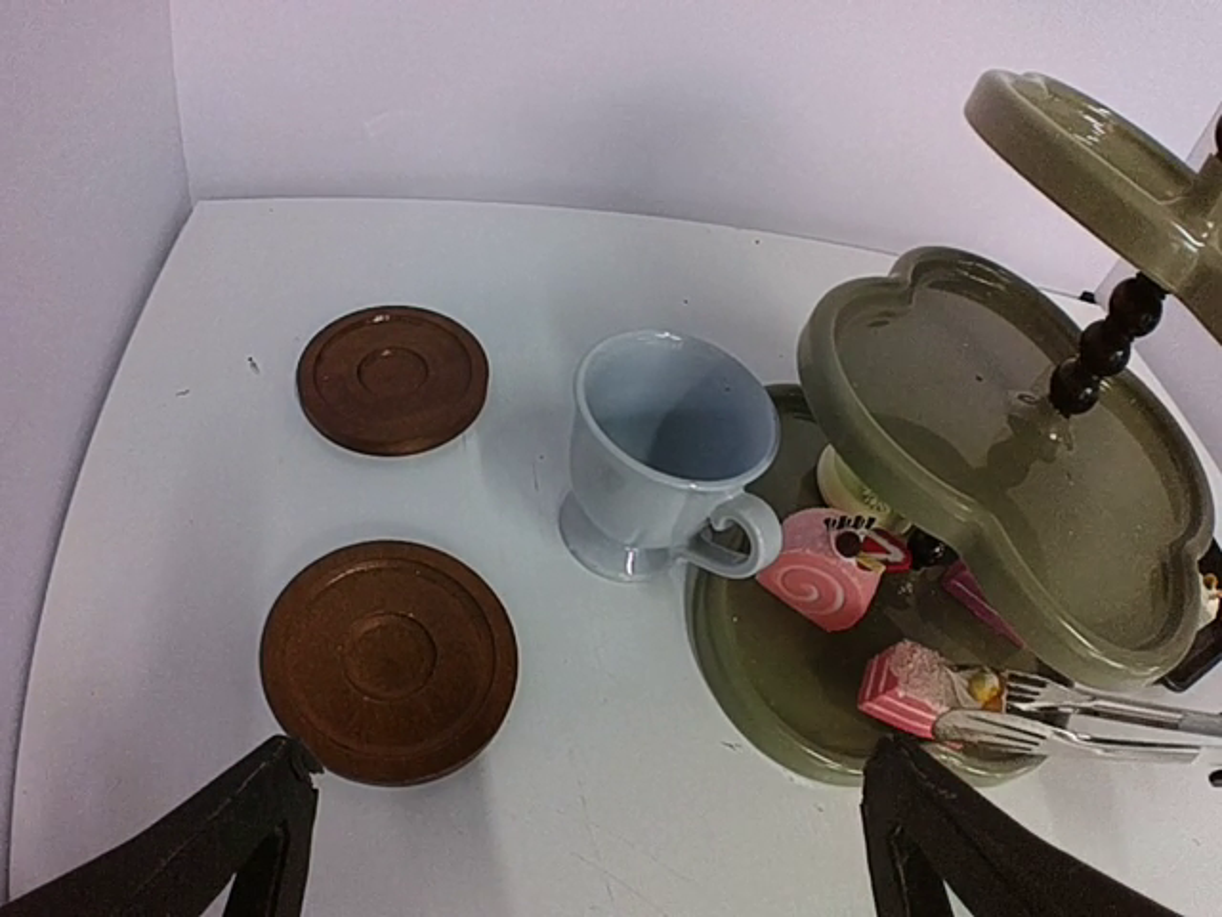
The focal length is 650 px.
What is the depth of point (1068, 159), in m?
0.126
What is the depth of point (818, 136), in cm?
51.6
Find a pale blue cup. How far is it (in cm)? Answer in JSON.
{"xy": [665, 449], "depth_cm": 31.6}
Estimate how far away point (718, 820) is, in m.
0.242
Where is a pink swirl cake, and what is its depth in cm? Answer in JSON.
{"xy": [823, 570], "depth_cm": 28.6}
